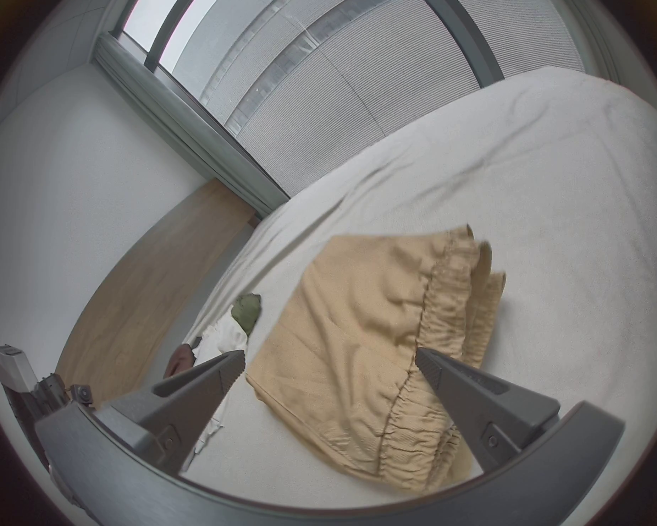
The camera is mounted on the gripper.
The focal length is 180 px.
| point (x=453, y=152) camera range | 0.278 m |
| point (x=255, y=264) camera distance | 0.630 m |
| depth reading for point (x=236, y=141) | 1.006 m |
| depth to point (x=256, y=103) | 0.818 m |
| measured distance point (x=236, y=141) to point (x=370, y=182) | 1.099 m |
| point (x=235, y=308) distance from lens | 0.380 m |
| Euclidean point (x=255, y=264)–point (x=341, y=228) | 0.397 m |
